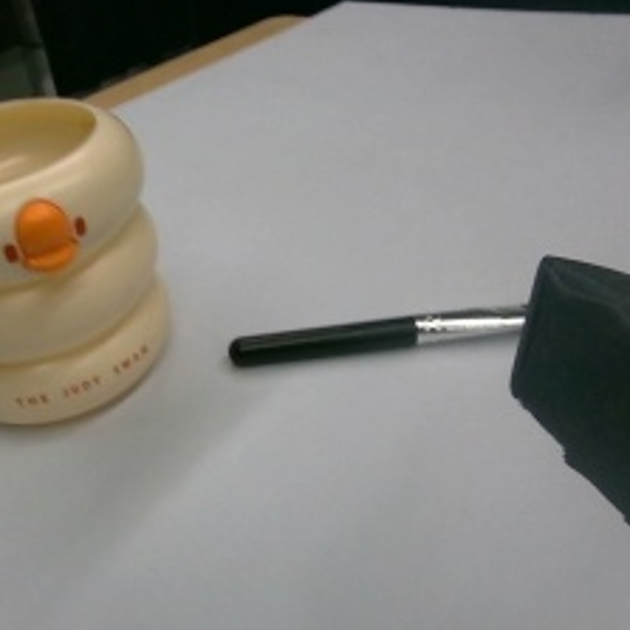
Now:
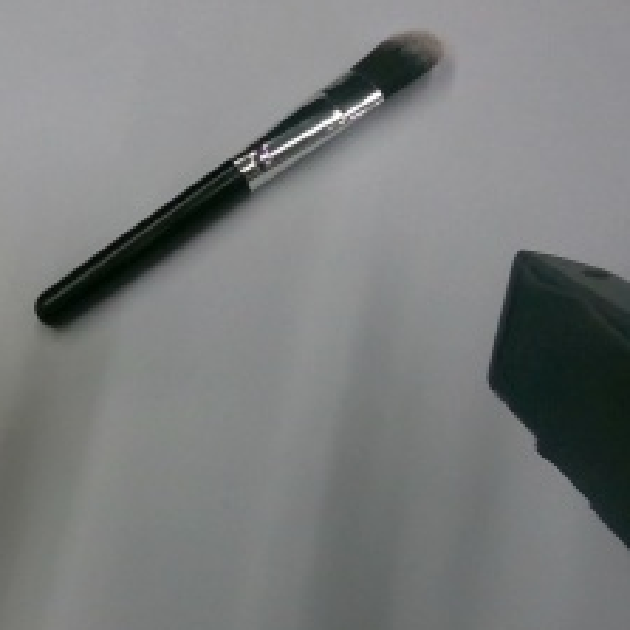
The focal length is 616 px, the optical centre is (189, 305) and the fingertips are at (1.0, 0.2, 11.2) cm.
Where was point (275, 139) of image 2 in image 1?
[448, 318]
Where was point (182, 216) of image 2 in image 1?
[363, 336]
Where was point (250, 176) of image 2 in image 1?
[421, 332]
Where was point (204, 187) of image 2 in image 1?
[386, 326]
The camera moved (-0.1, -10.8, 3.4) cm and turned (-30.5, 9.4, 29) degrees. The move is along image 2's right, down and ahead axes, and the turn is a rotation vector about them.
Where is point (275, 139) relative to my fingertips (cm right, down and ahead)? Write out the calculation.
Match in image 1: (448, 318)
Lens distortion: small
With the camera's turn undone = (448, 318) rotated by (30.5, -9.4, -29) degrees = (256, -147)
Parallax in y = -147 − 139 = -286 px
Pixels from centre = -147 − 305 = -452 px
Depth = (focal length × move down − pixels from centre × move ahead) ÷ parallax = (616 × (-10.8) − (-452) × 3.4) ÷ (-286) = (-6652.8 − (-1536.8)) ÷ (-286) = -5116 ÷ (-286) = 17.9 cm
Right of the camera = (x − centre x) × depth ÷ focal length = (275 − 189) × 17.9 ÷ 616 = 2.5 cm
Down from the camera = (y − centre y) × depth ÷ focal length = (139 − 305) × 17.9 ÷ 616 = -4.8 cm
Offset = (right, down, depth) − fingertips = (2.5, -4.8, 17.9) − (1.0, 0.2, 11.2) = (1.5, -5.0, 6.7) cm
Between the fingers? no
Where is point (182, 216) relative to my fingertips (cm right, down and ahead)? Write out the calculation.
Match in image 1: (363, 336)
Lens distortion: small
With the camera's turn undone = (363, 336) rotated by (30.5, -9.4, -29) degrees = (181, -77)
Parallax in y = -77 − 216 = -293 px
Pixels from centre = -77 − 305 = -382 px
Depth = (focal length × move down − pixels from centre × move ahead) ÷ parallax = (616 × (-10.8) − (-382) × 3.4) ÷ (-293) = (-6652.8 − (-1298.8)) ÷ (-293) = -5354 ÷ (-293) = 18.3 cm
Right of the camera = (x − centre x) × depth ÷ focal length = (182 − 189) × 18.3 ÷ 616 = -0.2 cm
Down from the camera = (y − centre y) × depth ÷ focal length = (216 − 305) × 18.3 ÷ 616 = -2.6 cm
Offset = (right, down, depth) − fingertips = (-0.2, -2.6, 18.3) − (1.0, 0.2, 11.2) = (-1.2, -2.8, 7.1) cm
Between the fingers? no
